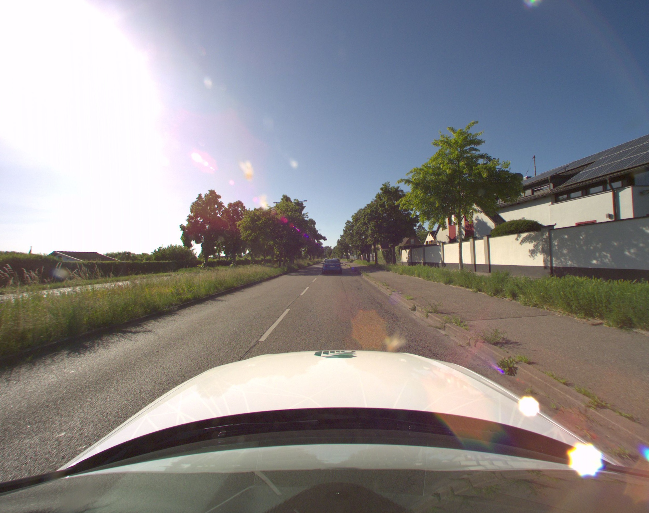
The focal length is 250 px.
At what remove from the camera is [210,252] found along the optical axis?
45552 millimetres

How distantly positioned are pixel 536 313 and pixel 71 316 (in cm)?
994

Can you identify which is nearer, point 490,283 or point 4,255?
point 490,283

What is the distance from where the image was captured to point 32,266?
948 inches

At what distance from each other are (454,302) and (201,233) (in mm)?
43246

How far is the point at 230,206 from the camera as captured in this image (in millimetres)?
56710

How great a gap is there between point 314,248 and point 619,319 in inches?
2881

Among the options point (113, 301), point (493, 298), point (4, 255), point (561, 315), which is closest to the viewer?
point (561, 315)

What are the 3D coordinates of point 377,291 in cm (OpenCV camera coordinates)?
(248, 160, 1172)

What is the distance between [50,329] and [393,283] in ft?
39.6

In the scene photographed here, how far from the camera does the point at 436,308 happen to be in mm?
6279

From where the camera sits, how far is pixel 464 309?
6.28 meters

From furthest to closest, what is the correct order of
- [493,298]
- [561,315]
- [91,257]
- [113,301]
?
1. [91,257]
2. [493,298]
3. [113,301]
4. [561,315]

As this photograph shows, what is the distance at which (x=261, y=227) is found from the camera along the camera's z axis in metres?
29.6

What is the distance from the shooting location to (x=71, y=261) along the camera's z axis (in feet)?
103

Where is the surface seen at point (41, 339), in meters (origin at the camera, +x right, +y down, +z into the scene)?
(-5.26, 1.53, 4.84)

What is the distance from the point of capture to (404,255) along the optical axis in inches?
1227

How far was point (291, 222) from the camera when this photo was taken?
1200 inches

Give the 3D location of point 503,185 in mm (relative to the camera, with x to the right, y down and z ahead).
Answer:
(7102, -2775, 9777)

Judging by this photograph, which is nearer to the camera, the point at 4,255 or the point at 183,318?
the point at 183,318

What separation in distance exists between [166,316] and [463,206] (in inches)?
446

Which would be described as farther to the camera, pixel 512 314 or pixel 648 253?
pixel 648 253

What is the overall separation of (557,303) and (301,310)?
20.1 ft
